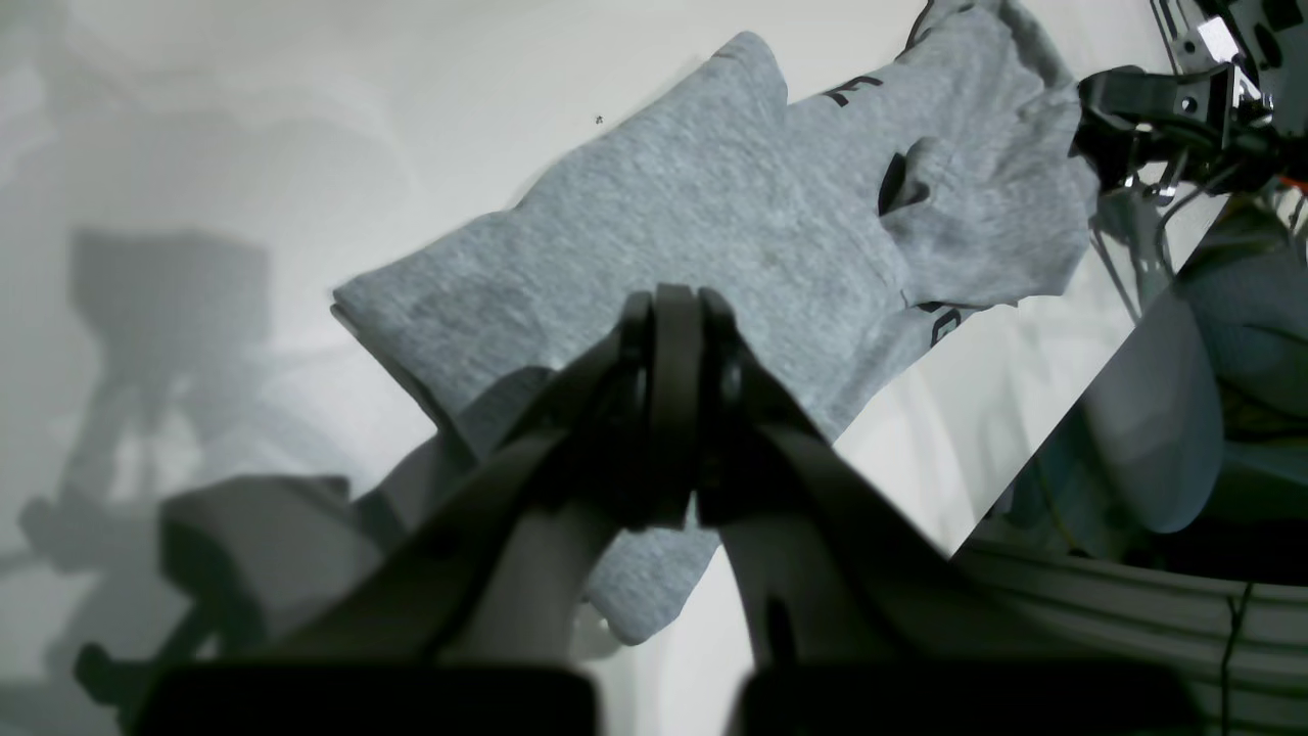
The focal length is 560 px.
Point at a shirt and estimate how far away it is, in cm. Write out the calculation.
Pixel: (715, 205)
Edges: (651, 104), (851, 420)
Span in pixels = √((851 - 651)² + (420 - 104)²) = 374 px
Actual span ≈ 19.1 cm
Depth = focal length × actual span / span in pixels = 560 × 19.1 / 374 = 28.6 cm
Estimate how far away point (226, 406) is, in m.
0.177
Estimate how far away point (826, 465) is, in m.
0.076
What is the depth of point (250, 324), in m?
0.183
